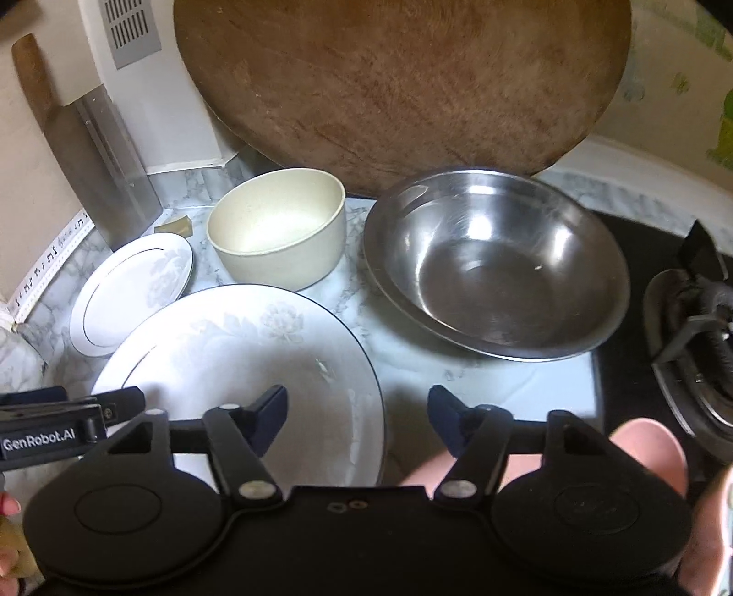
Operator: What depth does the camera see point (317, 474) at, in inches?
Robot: 6.9
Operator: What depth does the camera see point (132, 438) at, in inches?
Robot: 2.8
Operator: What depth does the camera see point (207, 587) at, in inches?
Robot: 1.3
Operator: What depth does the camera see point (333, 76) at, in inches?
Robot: 9.0
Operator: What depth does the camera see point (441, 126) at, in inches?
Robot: 10.0
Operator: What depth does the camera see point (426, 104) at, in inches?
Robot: 9.4
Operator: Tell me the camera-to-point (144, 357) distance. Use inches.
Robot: 8.4
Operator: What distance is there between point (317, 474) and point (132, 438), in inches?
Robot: 4.9
